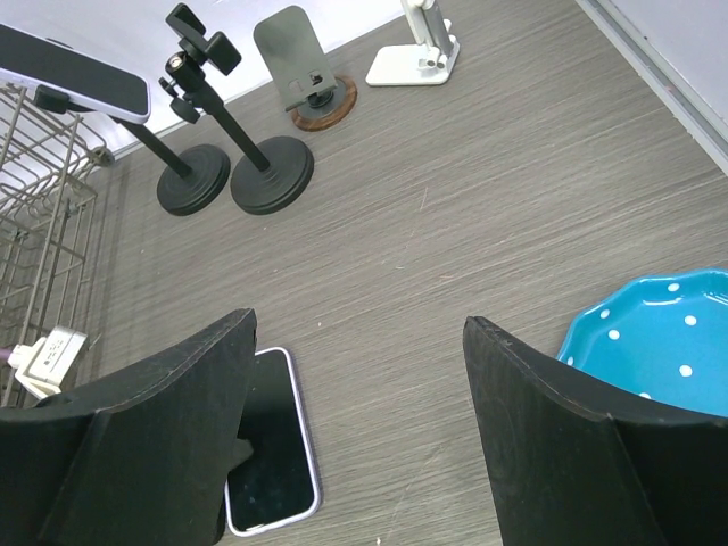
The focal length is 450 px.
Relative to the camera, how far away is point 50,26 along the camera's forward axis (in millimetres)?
572

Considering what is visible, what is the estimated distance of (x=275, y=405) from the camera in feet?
1.313

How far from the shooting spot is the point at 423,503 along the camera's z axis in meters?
0.332

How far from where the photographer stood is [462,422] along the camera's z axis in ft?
1.139

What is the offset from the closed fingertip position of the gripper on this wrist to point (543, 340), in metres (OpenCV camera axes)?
(0.144, 0.036, 0.204)

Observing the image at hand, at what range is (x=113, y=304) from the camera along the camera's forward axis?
559mm

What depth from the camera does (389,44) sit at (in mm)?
590

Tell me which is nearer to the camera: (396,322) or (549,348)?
(549,348)

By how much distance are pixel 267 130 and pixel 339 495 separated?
1.512ft

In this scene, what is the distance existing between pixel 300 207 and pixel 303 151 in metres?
0.072

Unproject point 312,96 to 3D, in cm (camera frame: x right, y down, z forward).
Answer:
(-6.5, -21.5, 54.0)

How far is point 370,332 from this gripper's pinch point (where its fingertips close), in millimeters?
265

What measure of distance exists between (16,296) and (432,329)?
0.616m

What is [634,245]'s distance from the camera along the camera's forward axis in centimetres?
36.0

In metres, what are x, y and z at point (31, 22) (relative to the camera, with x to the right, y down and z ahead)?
(-0.427, -0.320, 0.564)

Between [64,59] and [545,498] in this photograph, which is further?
[64,59]

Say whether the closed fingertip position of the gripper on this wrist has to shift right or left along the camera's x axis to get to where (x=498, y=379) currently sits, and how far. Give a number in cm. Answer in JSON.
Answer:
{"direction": "right", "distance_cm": 3.6}

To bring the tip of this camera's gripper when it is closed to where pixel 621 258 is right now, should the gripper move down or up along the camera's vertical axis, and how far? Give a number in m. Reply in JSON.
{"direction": "up", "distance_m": 0.029}

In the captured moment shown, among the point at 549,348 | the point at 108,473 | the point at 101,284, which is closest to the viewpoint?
the point at 108,473

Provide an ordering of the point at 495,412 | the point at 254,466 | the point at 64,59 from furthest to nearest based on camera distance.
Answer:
1. the point at 64,59
2. the point at 254,466
3. the point at 495,412

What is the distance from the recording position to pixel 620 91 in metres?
0.429

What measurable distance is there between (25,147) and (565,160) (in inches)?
28.97

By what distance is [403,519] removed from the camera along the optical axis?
0.332 metres

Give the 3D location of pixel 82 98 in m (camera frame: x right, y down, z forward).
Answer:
(-0.280, -0.172, 0.435)

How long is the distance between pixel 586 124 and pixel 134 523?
47.1cm

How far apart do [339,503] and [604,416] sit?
1.104ft
